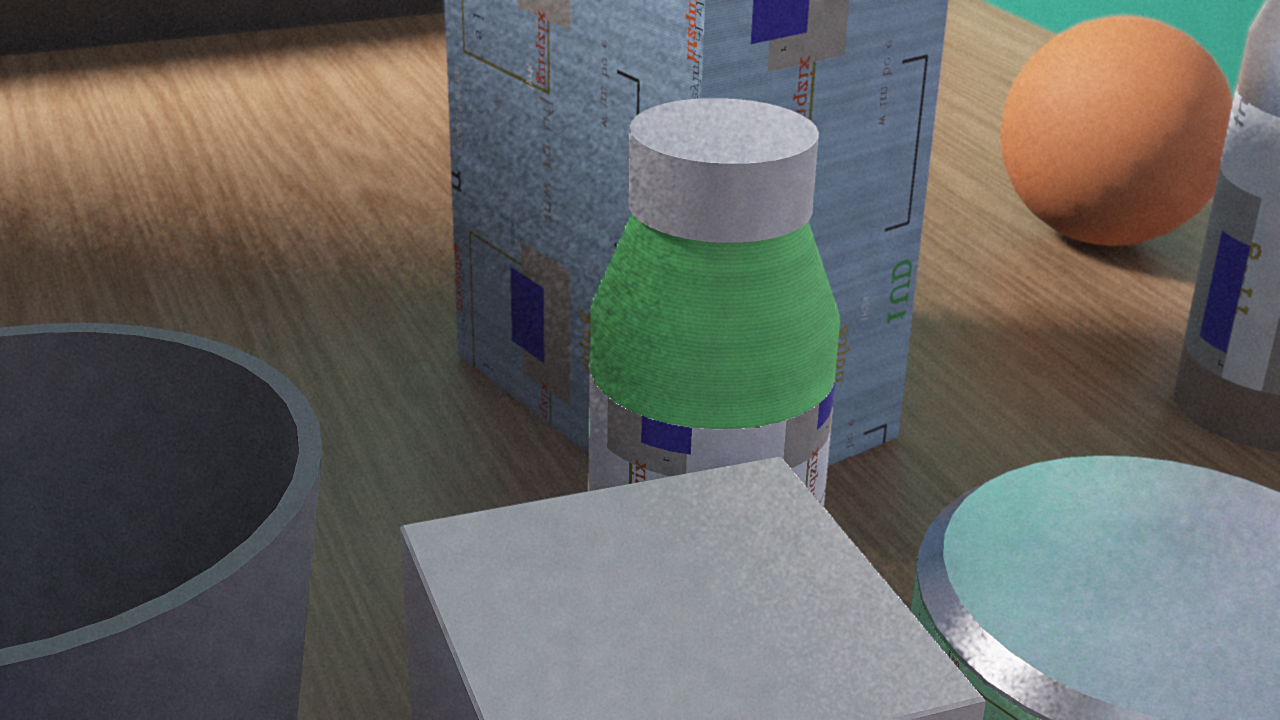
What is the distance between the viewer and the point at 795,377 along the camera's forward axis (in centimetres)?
25.3

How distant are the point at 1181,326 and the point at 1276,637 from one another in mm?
189

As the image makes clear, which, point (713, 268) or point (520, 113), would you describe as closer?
point (713, 268)

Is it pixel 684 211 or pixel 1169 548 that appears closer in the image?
pixel 684 211

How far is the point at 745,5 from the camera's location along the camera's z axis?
291 millimetres

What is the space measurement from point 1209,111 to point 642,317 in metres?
0.252

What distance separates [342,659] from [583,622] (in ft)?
0.335

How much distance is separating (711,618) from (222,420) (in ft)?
0.259

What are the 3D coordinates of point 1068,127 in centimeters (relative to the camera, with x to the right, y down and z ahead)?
(12.0, -6.5, 44.0)

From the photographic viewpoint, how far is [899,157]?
0.333m

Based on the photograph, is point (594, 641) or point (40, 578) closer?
point (594, 641)

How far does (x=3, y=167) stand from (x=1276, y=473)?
1.289 feet

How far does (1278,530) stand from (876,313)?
0.330ft

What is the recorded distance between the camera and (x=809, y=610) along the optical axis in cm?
21.4

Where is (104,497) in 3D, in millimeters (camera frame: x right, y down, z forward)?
(-83, 21, 245)

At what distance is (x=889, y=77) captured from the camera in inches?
12.67

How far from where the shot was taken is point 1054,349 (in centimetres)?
41.6

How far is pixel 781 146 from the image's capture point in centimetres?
24.5

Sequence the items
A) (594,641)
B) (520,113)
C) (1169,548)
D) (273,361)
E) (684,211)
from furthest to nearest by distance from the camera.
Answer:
1. (273,361)
2. (520,113)
3. (1169,548)
4. (684,211)
5. (594,641)

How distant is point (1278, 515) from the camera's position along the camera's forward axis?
11.22 inches

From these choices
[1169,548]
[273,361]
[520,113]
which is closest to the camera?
[1169,548]

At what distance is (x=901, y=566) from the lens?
328mm

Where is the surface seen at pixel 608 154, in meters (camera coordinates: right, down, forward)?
(-0.006, -0.042, 0.323)
